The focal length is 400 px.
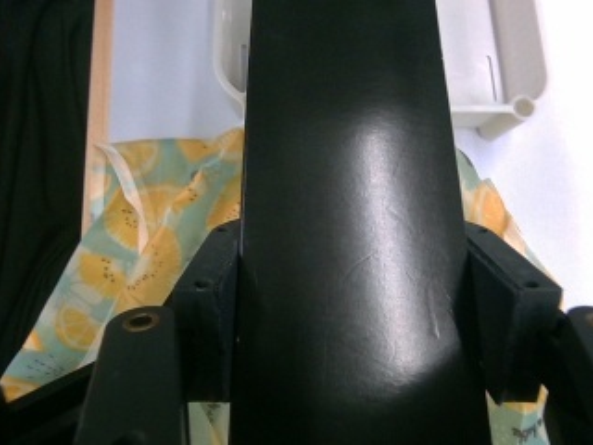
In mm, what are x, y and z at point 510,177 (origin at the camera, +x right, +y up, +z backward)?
(147, 31, -269)

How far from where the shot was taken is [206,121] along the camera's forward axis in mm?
254

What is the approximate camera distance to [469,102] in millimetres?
274

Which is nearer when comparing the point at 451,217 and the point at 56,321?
the point at 451,217

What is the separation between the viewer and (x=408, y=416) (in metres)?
0.076

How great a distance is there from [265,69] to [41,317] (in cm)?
19.0

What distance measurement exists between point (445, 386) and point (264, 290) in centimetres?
4.1

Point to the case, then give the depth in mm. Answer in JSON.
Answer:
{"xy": [349, 230], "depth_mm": 87}

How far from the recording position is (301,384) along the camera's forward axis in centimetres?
7.9

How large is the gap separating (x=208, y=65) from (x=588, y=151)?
10.72 inches

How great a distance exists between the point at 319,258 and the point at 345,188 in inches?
0.67

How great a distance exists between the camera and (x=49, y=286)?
1.011 ft

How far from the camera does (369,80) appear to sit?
99 mm

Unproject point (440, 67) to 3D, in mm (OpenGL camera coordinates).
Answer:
(37, 39, -101)

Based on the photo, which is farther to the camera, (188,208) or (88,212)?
(88,212)

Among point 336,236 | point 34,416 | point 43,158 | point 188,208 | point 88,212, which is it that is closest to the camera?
point 34,416

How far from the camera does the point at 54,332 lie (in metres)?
0.214

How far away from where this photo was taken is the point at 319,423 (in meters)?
0.077
